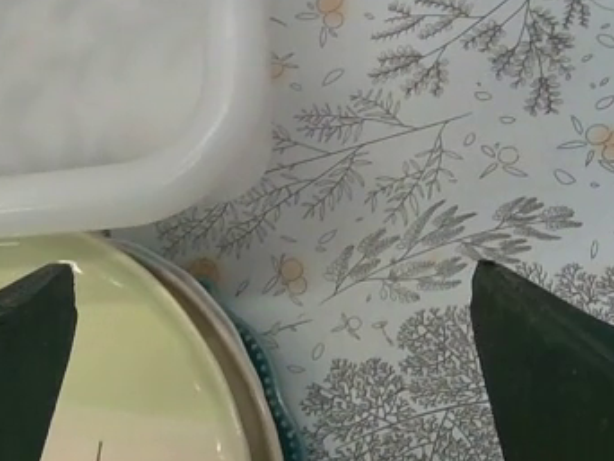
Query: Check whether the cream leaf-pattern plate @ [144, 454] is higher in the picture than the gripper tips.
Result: No.
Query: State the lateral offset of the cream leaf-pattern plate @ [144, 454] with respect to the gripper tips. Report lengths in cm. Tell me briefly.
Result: 4.2 cm left or so.
